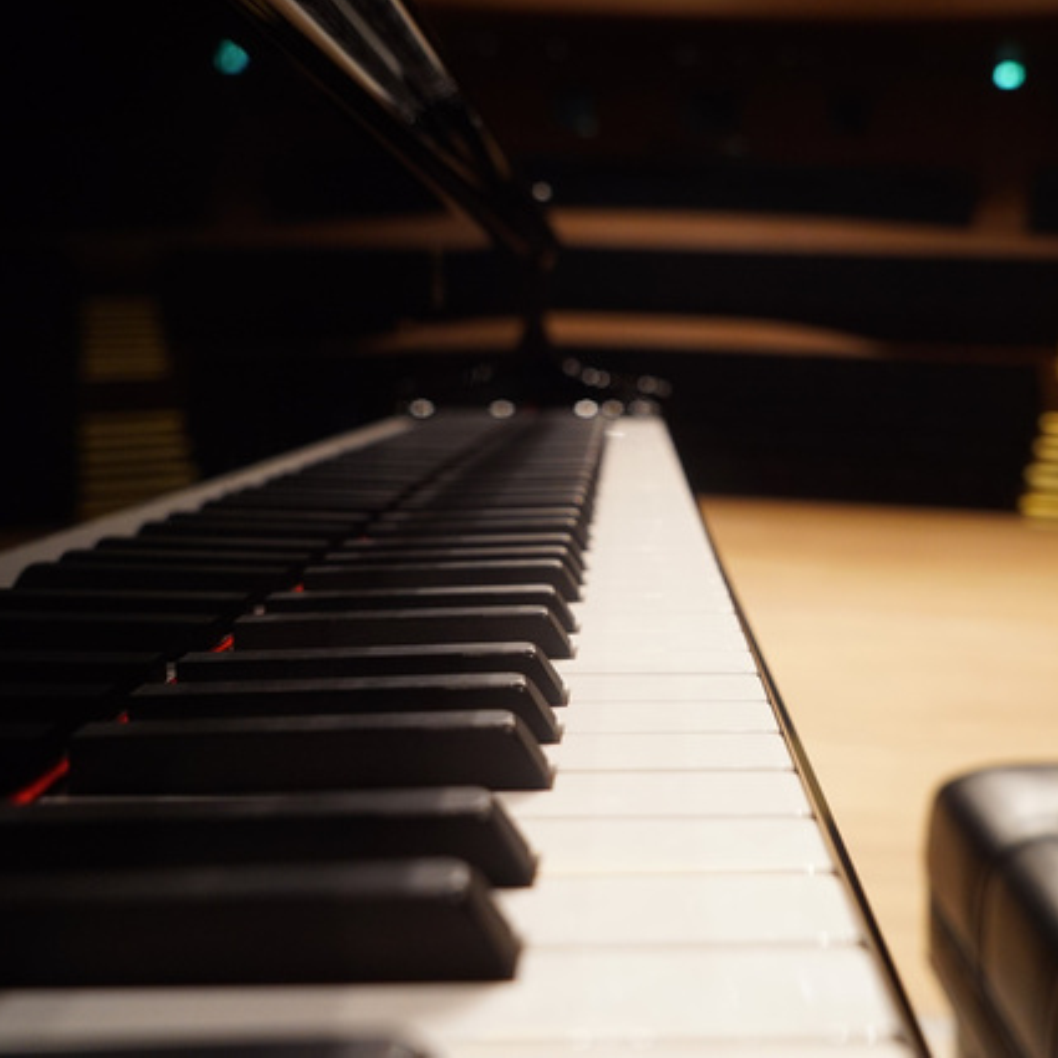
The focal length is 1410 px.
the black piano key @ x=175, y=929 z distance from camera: 0.19 m.
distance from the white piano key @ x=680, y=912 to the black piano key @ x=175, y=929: 0.07 m.
